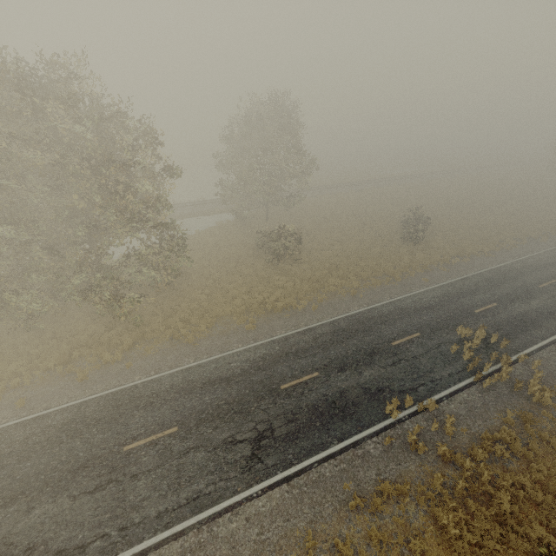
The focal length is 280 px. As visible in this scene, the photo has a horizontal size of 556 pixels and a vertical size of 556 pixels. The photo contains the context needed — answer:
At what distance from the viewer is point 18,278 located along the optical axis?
16547mm

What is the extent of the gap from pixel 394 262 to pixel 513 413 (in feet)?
49.4

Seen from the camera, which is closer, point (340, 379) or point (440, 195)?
point (340, 379)

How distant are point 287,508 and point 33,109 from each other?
2017cm

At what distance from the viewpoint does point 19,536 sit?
31.4ft

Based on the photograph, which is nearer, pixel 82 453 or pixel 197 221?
pixel 82 453

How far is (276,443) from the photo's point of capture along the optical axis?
476 inches

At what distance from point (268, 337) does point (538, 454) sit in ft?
44.8

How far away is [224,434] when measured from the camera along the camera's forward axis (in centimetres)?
1241

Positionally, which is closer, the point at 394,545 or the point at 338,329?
the point at 394,545

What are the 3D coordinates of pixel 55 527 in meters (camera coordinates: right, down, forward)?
(-7.83, 8.77, 9.77)

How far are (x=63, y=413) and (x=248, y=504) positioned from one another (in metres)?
10.0

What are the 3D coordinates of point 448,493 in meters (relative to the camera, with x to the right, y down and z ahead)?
(6.53, 8.23, 10.64)

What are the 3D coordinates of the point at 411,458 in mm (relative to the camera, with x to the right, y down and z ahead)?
(5610, 7584, 11695)

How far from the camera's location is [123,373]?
621 inches

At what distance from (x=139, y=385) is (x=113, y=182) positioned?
1070 cm

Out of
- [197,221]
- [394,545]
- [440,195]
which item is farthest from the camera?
[440,195]

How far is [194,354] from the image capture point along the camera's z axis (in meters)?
16.9

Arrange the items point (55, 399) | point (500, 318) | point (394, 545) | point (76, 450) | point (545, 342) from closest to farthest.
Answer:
point (394, 545)
point (76, 450)
point (55, 399)
point (545, 342)
point (500, 318)

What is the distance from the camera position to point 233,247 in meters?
29.6

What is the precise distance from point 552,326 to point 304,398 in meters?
17.3

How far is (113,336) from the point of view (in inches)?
723

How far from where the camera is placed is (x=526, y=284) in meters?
22.1
